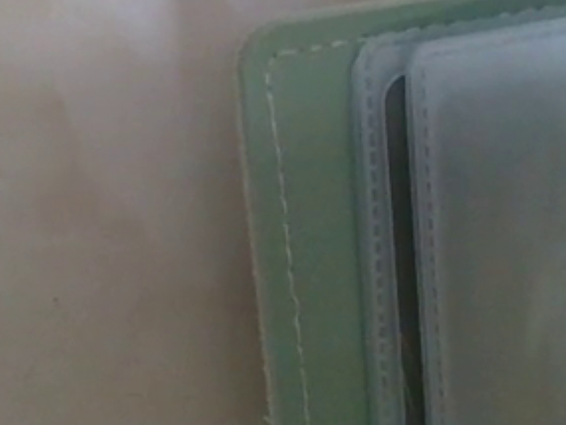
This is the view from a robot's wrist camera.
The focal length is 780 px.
I'd like the distance from the camera to the spot at pixel (412,134). Use m. Its depth is about 0.10m.
What's the camera's distance to the spot at pixel (290,171), in m? 0.09m, roughly.
From where this photo was taken, how far away is the spot at pixel (515,392), in m? Close to 0.11m.
